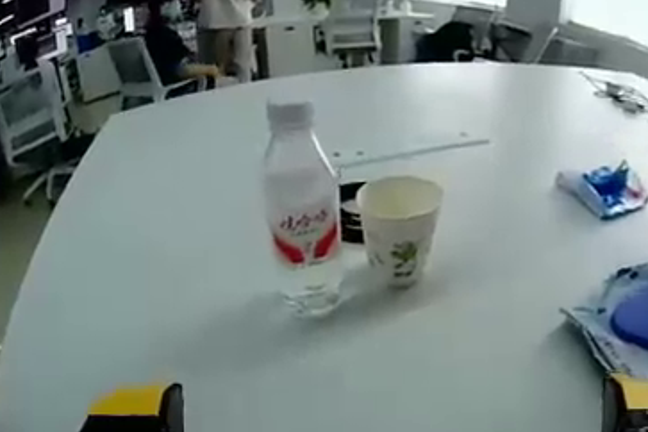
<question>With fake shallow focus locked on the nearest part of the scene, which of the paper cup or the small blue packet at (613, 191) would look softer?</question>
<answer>the small blue packet</answer>
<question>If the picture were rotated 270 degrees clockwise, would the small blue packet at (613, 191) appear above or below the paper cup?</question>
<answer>above</answer>
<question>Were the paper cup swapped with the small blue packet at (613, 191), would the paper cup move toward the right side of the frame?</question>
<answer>yes</answer>
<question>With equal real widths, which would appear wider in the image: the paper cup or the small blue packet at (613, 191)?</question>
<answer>the paper cup</answer>
